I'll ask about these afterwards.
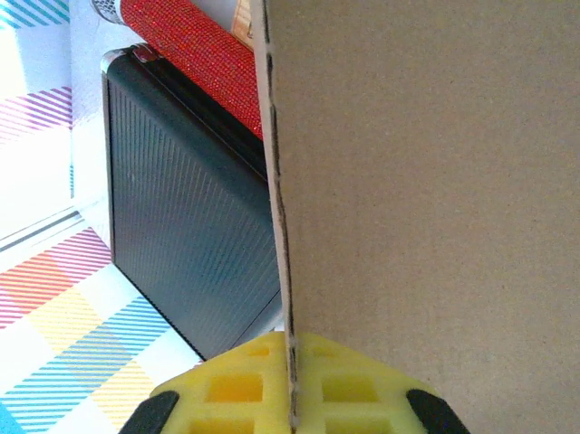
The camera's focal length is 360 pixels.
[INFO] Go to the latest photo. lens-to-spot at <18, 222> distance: 604 mm.
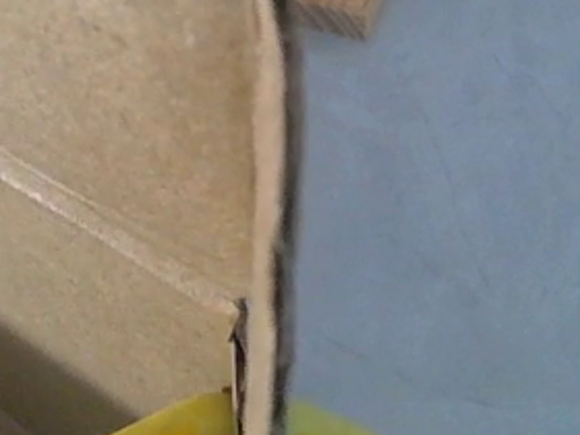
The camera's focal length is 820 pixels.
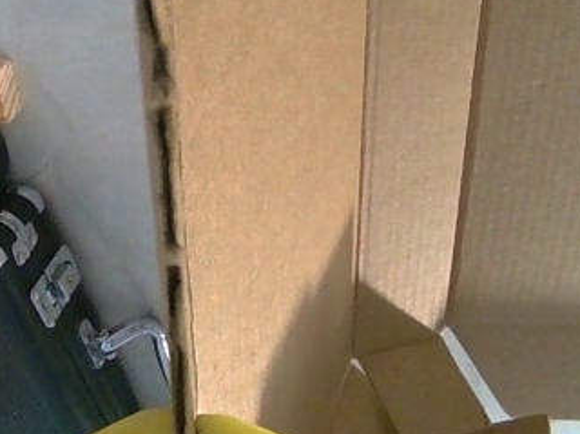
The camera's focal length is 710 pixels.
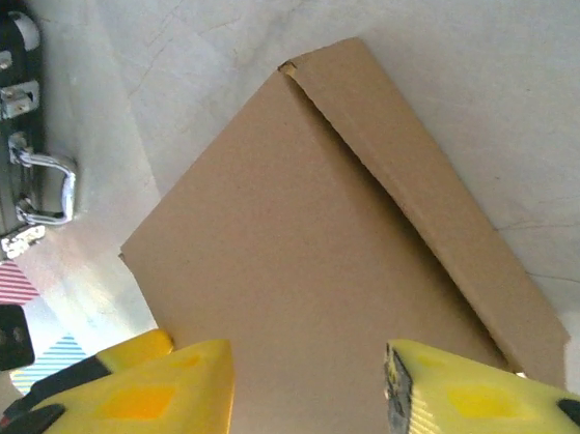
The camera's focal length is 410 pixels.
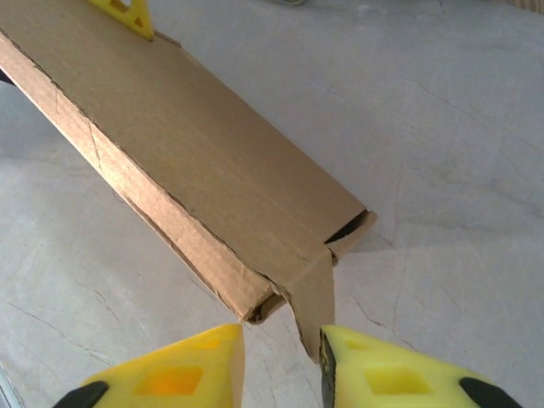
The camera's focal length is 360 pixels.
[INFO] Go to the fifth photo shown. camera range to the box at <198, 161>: 148 mm.
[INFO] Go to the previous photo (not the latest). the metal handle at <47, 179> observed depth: 380 mm.
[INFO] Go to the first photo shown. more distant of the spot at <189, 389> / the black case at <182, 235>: The black case at <182, 235>.
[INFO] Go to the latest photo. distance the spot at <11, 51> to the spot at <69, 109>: 37 mm.
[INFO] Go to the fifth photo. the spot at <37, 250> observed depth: 295 mm.
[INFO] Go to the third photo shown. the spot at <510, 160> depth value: 256 mm.
